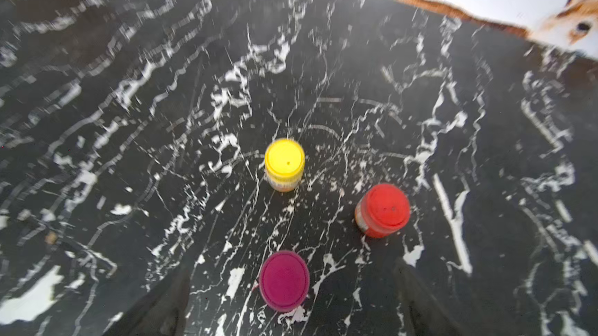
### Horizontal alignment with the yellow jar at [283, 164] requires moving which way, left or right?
Left.

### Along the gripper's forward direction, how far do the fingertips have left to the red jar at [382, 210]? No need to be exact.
3 inches.

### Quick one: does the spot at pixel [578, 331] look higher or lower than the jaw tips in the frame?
Lower.

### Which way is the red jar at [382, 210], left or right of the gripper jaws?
Right.

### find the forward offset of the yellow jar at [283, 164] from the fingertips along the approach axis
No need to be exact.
4 inches.

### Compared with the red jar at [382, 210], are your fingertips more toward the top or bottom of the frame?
Bottom.

